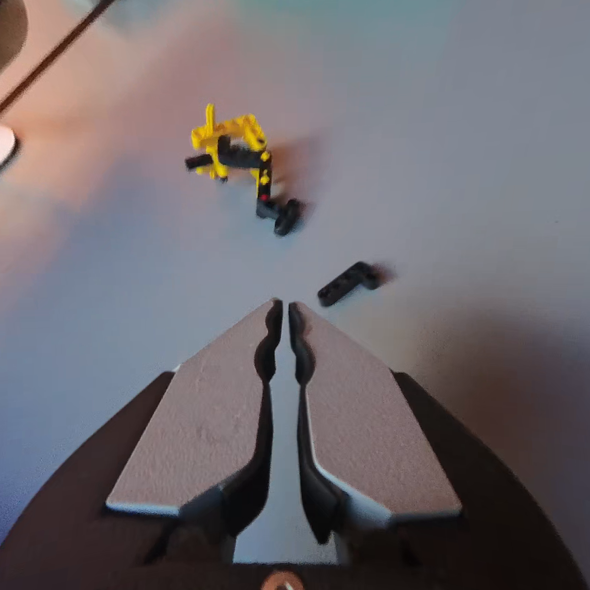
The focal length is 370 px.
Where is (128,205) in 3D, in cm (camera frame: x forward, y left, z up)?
(26.4, 11.6, 5.9)

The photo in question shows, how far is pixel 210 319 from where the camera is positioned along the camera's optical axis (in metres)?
0.204

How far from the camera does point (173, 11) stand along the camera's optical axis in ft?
1.286

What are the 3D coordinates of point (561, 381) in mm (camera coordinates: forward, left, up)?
(157, -114, -39)

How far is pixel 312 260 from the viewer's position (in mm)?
212

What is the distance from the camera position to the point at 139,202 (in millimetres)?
264

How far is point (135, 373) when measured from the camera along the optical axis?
194mm

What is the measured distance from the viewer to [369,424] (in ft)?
0.257

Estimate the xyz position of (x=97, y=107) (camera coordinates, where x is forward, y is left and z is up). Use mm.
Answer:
(333, 168, 155)

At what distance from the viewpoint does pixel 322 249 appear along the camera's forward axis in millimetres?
215

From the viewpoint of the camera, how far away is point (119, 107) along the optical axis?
328mm

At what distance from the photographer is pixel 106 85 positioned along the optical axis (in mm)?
349

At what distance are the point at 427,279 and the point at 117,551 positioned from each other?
17.6cm
